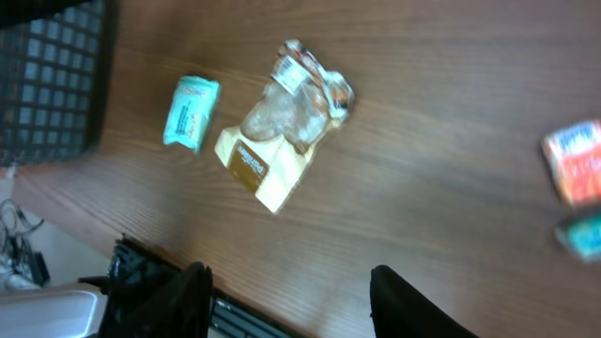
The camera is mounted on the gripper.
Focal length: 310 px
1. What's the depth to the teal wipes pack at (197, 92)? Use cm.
about 51.3 cm
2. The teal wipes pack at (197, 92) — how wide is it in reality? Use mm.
about 75 mm
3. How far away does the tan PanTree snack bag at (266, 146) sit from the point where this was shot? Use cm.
about 45.6 cm
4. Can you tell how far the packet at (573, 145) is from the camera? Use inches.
about 12.9 in
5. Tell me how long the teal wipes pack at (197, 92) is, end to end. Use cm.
about 11.7 cm
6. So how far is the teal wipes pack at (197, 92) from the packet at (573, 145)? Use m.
about 0.514 m
